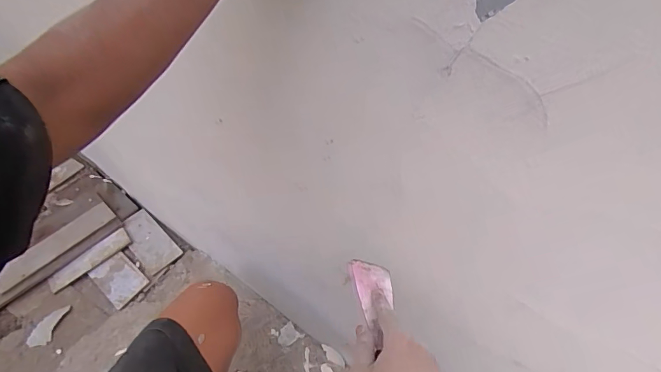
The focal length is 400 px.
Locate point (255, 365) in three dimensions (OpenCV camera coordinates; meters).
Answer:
(-0.153, 0.366, 0.824)

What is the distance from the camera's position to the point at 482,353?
1.580 feet

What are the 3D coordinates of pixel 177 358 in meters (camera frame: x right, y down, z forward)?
(-0.216, 0.243, 0.570)

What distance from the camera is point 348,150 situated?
0.444m

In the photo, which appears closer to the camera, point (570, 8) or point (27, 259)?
point (570, 8)

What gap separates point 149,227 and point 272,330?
43.6 cm

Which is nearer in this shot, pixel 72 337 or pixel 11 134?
pixel 11 134

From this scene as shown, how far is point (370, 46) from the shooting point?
351 millimetres

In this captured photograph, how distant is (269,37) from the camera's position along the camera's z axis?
411 millimetres

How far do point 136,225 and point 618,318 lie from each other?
1.014m

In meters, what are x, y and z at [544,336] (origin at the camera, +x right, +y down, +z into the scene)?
(0.220, 0.155, 0.414)

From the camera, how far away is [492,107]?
0.309 metres

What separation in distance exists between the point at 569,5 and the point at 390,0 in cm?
12.4

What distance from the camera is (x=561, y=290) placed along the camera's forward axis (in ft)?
1.223

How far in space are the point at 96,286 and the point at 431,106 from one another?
3.073ft

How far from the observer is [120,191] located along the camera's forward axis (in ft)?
3.589

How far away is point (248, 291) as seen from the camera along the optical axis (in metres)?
0.924

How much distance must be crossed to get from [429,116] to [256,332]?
2.220 ft

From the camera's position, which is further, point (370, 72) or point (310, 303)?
point (310, 303)

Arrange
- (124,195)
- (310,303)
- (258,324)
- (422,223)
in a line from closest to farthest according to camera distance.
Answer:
(422,223) → (310,303) → (258,324) → (124,195)

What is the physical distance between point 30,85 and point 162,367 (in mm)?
423

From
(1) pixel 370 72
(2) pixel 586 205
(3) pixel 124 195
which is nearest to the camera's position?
(2) pixel 586 205

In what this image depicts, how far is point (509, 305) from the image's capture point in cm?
41.6
